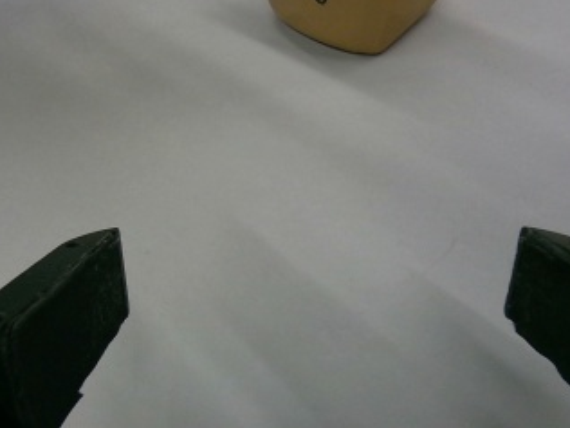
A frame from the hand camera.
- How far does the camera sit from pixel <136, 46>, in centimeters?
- 21.1 centimeters.
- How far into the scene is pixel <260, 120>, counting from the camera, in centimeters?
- 17.0 centimeters.
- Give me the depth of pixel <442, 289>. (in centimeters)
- 12.2 centimeters.
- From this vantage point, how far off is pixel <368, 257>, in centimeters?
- 13.1 centimeters.
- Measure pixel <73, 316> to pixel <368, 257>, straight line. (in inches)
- 3.5 inches.
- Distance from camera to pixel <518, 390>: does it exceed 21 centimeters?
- Nope.
